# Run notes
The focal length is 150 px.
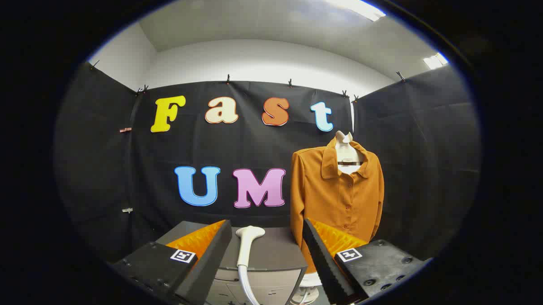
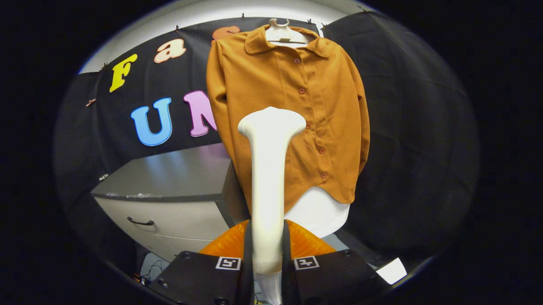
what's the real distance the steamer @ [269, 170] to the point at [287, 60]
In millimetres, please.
328
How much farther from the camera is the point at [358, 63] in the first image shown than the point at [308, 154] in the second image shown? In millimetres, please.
1160
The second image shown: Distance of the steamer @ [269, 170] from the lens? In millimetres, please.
136
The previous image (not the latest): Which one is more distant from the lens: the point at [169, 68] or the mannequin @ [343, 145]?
point at [169, 68]
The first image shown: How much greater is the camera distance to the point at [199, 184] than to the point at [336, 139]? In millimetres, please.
324
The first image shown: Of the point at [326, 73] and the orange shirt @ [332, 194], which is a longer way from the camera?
point at [326, 73]
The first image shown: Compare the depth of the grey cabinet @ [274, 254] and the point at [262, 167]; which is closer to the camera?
grey cabinet @ [274, 254]
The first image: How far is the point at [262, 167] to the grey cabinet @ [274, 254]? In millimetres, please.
662
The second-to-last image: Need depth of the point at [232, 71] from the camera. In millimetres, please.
1021
